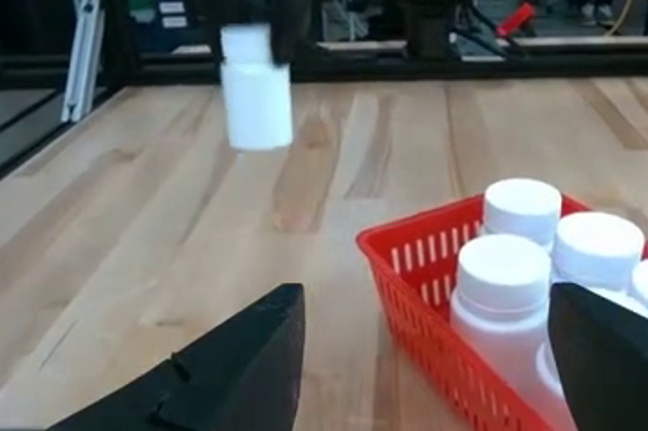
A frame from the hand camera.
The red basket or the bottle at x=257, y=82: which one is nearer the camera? The red basket
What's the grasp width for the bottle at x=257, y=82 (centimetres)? 3.9 centimetres
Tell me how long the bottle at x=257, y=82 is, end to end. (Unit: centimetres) 7.2 centimetres
